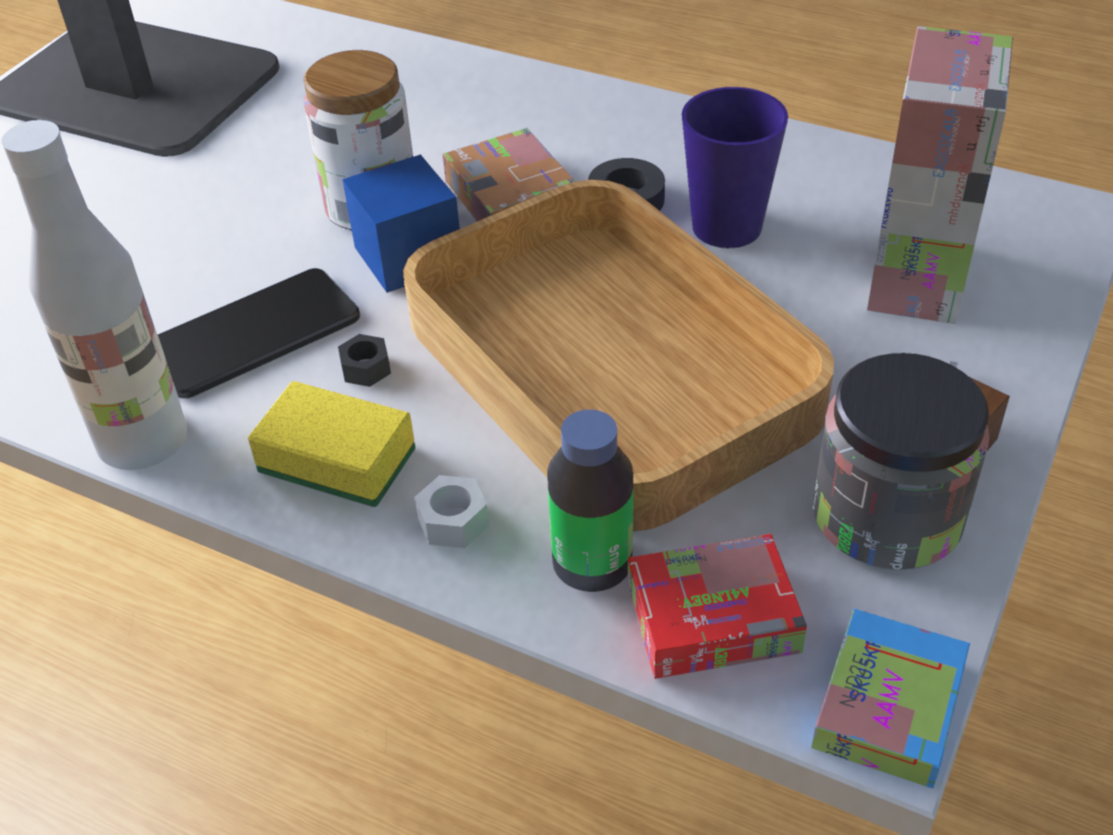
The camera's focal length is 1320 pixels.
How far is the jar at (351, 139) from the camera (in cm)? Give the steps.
Actual span ~ 7.2 cm
Opposite edges: (313, 147), (409, 128)
Span in the image = sqrt((409 - 313)**2 + (147 - 128)**2) = 98 px
Depth = focal length * actual span / span in the image = 1320 * 7.2 / 98 = 97.0 cm
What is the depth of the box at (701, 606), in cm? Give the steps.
Actual span ~ 8.7 cm
Opposite edges: (637, 618), (793, 591)
Span in the image = sqrt((793 - 637)**2 + (618 - 591)**2) = 158 px
Depth = focal length * actual span / span in the image = 1320 * 8.7 / 158 = 72.7 cm
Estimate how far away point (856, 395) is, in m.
0.735
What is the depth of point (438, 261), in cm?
94.1
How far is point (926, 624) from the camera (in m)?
0.744
